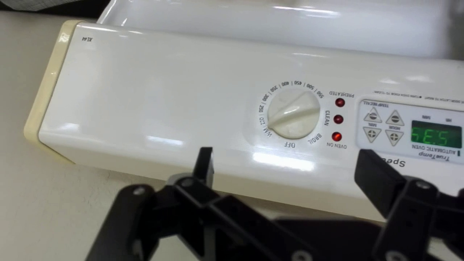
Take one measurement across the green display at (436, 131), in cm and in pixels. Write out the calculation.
True size ≈ 2.1 cm
Endpoints: (435, 145), (438, 123)
Size in pixels = sqrt((438 - 435)^2 + (145 - 123)^2) = 22 px
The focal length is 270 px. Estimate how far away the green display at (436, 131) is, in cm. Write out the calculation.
Distance from the camera = focal length * true size / size in pixels = 270 * 2.1 / 22 = 25.8 cm
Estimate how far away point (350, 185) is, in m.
0.25
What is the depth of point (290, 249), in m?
0.07
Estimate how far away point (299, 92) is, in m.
0.26
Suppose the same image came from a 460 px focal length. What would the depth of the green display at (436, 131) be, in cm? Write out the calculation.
Distance from the camera = focal length * true size / size in pixels = 460 * 2.1 / 22 = 43.9 cm
